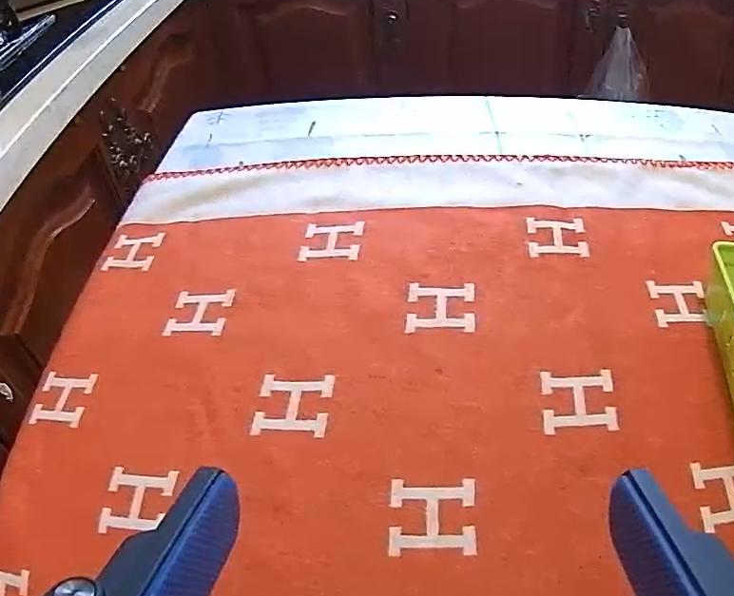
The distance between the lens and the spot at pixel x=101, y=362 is 16 inches.
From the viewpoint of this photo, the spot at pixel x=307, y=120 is 24 inches away.
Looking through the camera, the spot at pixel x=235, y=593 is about 11 inches away.
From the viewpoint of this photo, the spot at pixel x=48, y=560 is 12 inches away.
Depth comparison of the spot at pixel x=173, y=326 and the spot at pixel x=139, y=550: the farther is the spot at pixel x=173, y=326.
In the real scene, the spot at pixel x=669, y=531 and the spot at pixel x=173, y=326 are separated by 15 inches, point to point.
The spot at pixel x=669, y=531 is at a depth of 3 inches.
